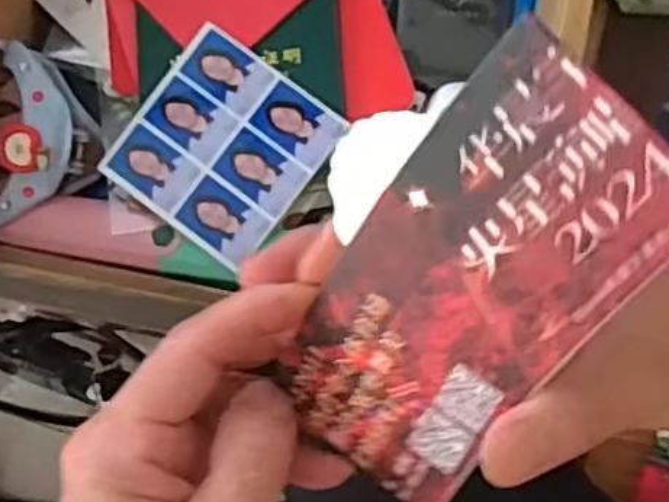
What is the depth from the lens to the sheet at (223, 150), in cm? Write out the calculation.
Edges: (279, 71), (166, 227)
True size across the view ≈ 8.9 cm
Size in pixels = √((279 − 166)² + (227 − 71)²) = 193 px
Focal length ≈ 870 px
Depth = focal length × true size ÷ size in pixels = 870 × 8.9 ÷ 193 = 40.1 cm
